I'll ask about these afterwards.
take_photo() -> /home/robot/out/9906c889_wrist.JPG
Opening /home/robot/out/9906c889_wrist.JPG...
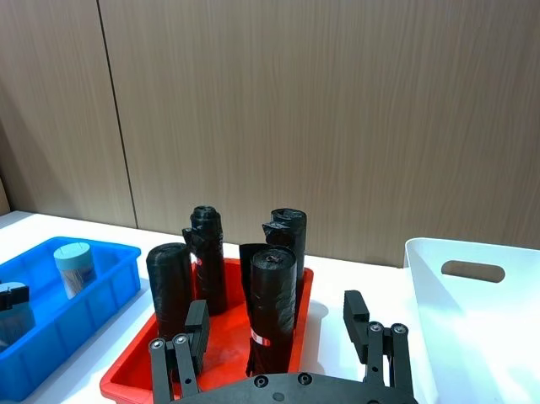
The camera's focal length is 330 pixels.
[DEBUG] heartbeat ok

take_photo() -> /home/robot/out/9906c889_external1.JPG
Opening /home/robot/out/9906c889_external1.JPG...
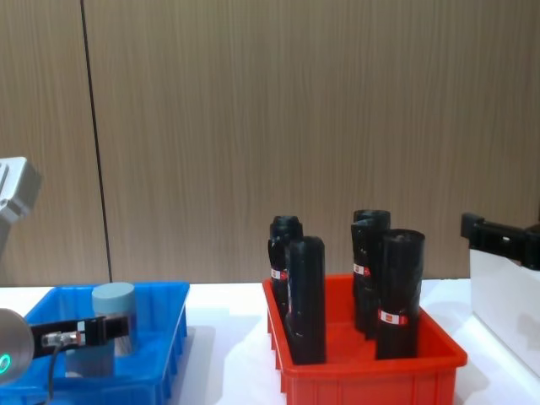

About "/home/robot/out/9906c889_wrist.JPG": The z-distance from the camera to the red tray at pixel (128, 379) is 0.325 m.
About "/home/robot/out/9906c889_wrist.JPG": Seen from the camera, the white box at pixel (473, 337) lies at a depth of 0.440 m.
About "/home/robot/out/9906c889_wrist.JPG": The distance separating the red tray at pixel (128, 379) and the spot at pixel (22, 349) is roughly 0.125 m.
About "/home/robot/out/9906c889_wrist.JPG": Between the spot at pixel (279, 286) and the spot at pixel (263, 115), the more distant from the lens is the spot at pixel (263, 115).
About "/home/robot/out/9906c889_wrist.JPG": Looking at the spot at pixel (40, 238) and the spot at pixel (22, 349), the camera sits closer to the spot at pixel (22, 349).
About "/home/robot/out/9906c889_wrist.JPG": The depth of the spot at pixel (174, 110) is 0.633 m.
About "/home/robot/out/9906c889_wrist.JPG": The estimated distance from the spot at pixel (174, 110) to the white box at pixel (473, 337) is 0.608 m.
